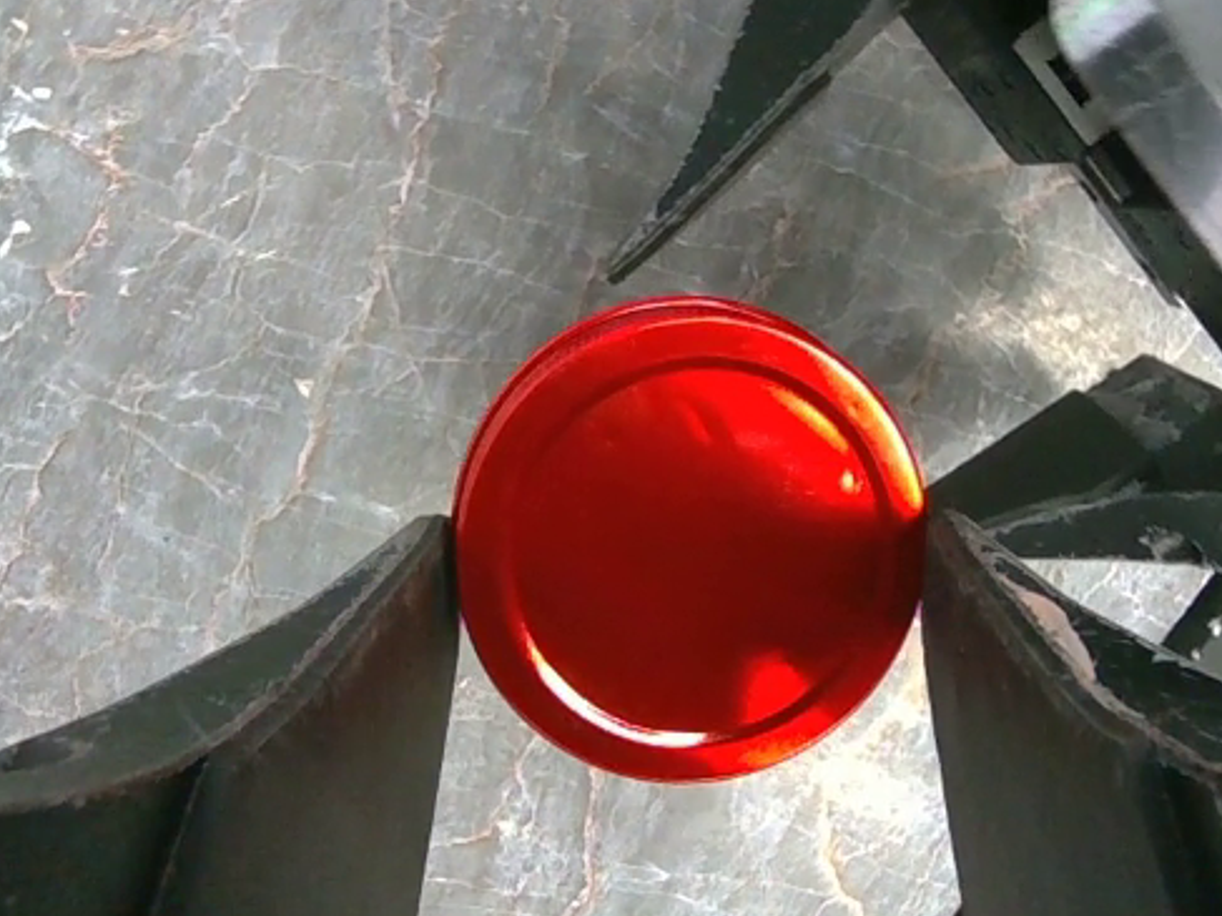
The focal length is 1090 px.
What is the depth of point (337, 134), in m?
0.253
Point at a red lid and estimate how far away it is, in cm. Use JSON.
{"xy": [691, 483], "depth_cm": 13.6}
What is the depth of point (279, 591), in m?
0.263
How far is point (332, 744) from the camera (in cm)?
9.3
